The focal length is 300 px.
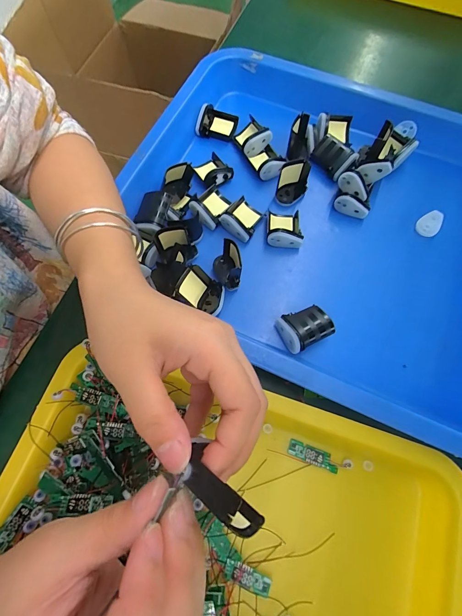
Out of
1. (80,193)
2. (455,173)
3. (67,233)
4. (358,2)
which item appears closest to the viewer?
(67,233)

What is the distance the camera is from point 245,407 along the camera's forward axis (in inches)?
5.34

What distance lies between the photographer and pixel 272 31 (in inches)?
23.84

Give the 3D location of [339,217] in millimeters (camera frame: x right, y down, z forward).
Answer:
(117, -99, 326)

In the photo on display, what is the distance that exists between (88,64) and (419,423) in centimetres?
131.6

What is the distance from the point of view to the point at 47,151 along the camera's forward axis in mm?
235

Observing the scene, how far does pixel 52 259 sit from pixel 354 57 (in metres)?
0.483

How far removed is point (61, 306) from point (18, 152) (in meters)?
0.138

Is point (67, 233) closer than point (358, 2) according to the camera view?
Yes

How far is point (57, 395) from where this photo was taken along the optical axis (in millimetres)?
232

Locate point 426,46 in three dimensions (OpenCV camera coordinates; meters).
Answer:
(0.293, -0.393, 0.452)

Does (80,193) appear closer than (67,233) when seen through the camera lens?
No

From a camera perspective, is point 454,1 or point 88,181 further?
point 454,1

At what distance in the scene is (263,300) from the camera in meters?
0.295

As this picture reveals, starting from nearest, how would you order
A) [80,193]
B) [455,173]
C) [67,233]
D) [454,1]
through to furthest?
[67,233] → [80,193] → [455,173] → [454,1]

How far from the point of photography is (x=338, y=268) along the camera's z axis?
1.005 ft

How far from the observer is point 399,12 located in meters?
0.454

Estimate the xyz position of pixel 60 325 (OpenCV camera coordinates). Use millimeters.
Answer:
(-165, 17, 292)

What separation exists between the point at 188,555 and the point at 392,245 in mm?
315

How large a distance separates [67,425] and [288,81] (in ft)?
1.412

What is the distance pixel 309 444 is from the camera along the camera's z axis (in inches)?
9.96

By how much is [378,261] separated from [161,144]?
264mm

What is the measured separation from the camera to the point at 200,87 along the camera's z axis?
1.146 feet
